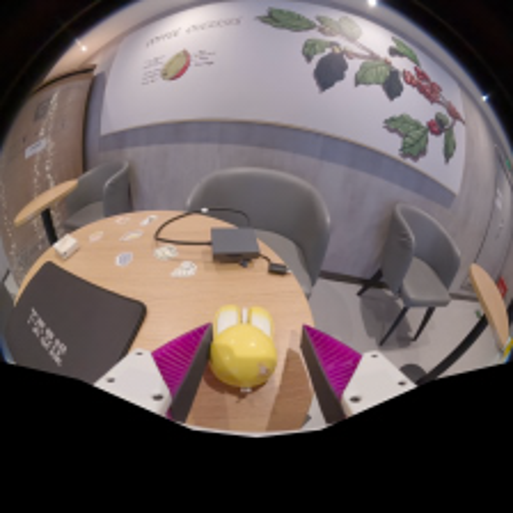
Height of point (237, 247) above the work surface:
1.1 inches.
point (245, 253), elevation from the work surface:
0.9 inches.
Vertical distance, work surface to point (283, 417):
0.0 inches.
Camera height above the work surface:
7.6 inches.
